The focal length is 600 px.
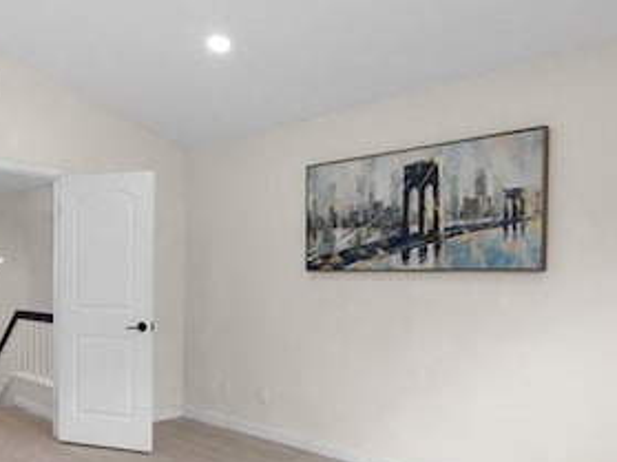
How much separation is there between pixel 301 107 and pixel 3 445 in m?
3.38

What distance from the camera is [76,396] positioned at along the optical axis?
13.9ft

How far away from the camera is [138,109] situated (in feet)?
15.6

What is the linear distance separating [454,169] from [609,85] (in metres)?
0.85

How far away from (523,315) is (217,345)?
8.11 ft

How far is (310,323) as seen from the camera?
15.1ft

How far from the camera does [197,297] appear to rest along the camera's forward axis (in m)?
5.26

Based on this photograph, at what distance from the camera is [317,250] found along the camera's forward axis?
14.9 feet

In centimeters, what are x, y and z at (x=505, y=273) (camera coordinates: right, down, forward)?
(108, 26, 377)

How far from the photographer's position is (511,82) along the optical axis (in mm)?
3839

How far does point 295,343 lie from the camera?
15.3 feet

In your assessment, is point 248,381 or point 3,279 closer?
point 248,381

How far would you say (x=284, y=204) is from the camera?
4797 mm

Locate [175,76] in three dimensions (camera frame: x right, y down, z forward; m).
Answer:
(-0.96, -1.09, 4.19)

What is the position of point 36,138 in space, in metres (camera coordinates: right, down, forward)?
(-2.05, -0.71, 4.21)

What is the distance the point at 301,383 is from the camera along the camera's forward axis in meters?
4.60

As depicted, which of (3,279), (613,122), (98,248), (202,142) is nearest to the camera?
(613,122)

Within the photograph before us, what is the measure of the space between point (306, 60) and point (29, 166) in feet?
6.94

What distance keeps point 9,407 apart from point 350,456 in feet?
10.9

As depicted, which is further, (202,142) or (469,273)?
(202,142)

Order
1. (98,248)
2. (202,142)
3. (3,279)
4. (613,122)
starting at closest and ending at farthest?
1. (613,122)
2. (98,248)
3. (202,142)
4. (3,279)

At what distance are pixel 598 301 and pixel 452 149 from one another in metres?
1.17

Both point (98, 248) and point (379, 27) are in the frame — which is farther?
point (98, 248)
